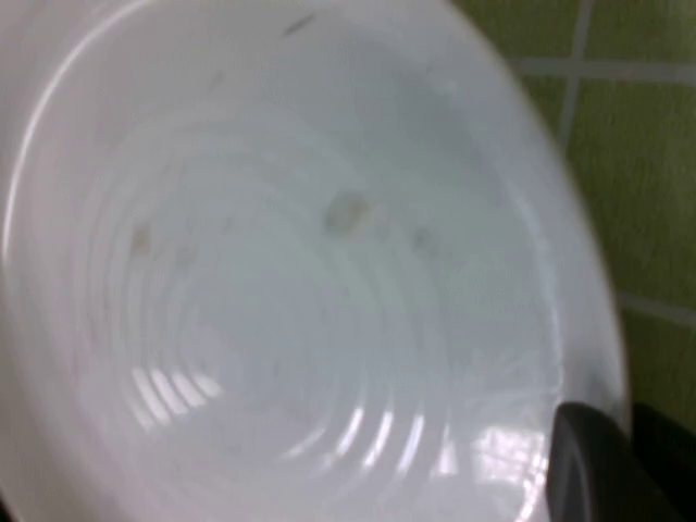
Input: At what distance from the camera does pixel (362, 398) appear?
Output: About 6.1 inches.
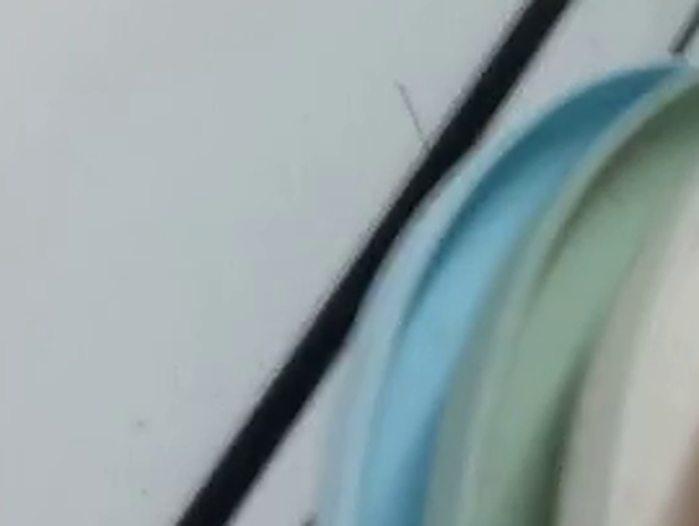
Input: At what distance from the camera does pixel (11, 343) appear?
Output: About 15.1 inches.
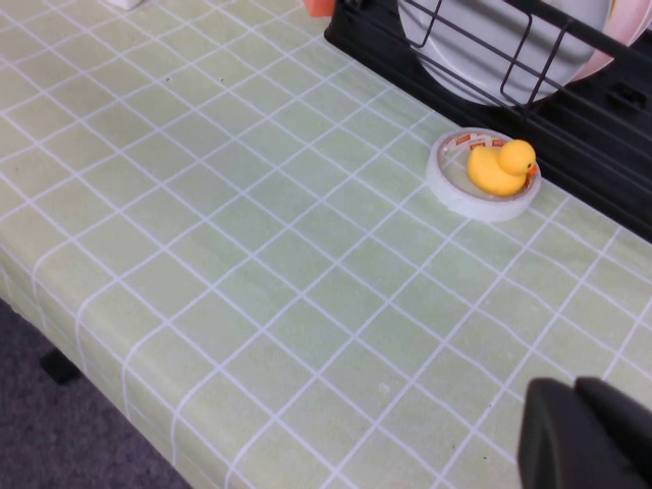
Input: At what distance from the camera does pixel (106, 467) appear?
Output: About 40.0 inches.
